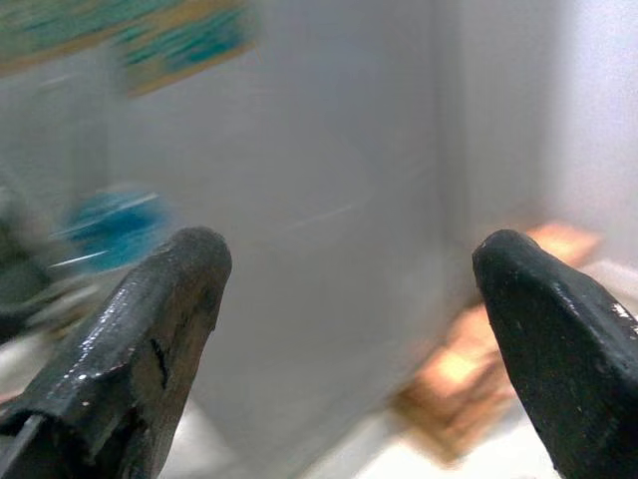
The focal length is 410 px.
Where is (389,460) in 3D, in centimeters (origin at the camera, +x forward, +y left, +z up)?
(81.7, -15.0, -46.2)

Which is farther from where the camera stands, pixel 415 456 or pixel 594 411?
pixel 415 456

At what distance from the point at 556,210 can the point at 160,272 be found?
0.989 m

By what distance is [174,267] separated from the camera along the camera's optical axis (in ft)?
0.240

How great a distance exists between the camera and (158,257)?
0.077 metres

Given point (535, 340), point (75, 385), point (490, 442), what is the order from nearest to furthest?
1. point (75, 385)
2. point (535, 340)
3. point (490, 442)

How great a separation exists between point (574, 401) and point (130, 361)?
71mm

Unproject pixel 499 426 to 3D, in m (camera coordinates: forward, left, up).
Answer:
(0.792, -0.367, -0.381)

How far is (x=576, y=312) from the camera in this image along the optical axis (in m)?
0.063

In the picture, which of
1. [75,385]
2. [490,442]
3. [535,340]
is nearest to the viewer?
[75,385]

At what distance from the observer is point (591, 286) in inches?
2.72

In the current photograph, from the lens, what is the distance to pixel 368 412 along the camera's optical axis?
779 millimetres

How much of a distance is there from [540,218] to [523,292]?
0.959 meters

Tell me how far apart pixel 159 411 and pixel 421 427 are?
0.835 m

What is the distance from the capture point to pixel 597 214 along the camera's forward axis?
2.682 ft

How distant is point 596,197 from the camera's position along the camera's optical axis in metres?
0.803

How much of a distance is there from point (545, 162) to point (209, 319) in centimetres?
91.1

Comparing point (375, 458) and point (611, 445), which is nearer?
point (611, 445)

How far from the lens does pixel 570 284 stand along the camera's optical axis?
0.069 meters

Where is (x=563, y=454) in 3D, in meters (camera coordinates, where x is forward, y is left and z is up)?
(0.068, -0.043, -0.038)

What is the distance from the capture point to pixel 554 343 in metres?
0.068

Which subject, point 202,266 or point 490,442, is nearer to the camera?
point 202,266

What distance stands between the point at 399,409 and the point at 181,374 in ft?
2.776
